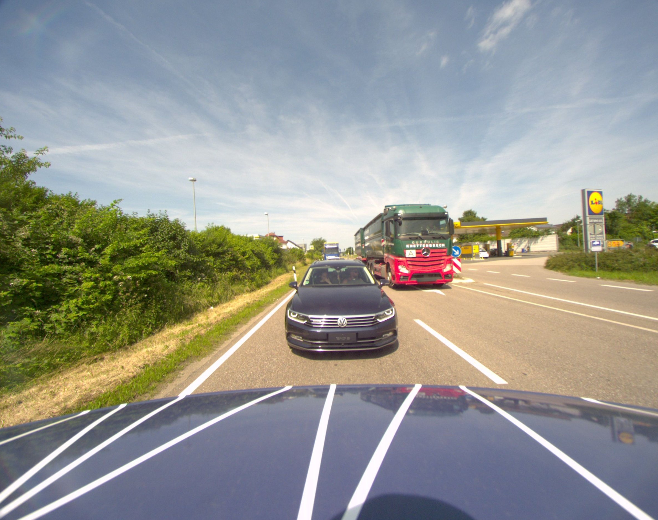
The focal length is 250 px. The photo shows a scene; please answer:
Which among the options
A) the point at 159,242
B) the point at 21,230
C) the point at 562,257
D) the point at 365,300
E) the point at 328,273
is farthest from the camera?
the point at 562,257

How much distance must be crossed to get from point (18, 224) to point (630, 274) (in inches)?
942

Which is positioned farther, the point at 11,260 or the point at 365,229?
the point at 365,229

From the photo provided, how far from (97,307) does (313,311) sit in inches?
227

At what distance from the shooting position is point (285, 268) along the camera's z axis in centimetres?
2750

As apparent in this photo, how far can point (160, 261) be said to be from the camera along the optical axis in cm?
777

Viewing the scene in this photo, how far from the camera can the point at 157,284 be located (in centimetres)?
813

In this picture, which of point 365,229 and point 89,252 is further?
point 365,229

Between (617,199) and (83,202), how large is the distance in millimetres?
90654

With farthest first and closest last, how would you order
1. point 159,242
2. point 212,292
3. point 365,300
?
point 212,292, point 159,242, point 365,300

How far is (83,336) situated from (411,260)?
35.8ft

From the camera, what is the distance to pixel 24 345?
16.5 ft

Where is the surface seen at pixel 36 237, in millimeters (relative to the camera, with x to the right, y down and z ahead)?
(-7125, -562, 6279)

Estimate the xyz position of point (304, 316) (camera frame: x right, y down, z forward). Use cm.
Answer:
(-36, 84, 374)

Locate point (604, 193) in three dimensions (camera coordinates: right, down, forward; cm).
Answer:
(2168, -520, 1933)

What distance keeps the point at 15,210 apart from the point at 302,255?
38331 mm

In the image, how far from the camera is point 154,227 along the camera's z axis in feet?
35.7

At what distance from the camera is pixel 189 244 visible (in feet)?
35.6

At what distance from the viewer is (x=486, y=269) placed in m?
21.2

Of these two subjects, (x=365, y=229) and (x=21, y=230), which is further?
(x=365, y=229)

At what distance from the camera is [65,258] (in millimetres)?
6077

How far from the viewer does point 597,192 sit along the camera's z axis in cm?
1929

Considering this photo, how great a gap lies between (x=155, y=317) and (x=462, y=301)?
9.64 meters
